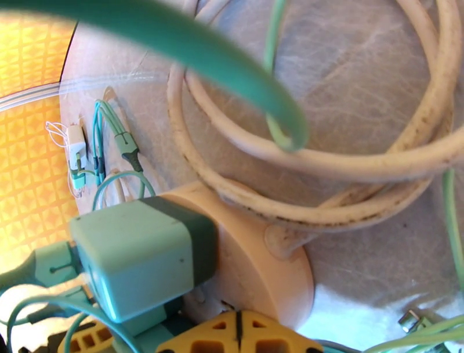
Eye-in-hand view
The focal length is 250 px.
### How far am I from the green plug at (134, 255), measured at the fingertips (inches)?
2.1 inches

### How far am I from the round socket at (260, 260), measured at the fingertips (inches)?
1.1 inches

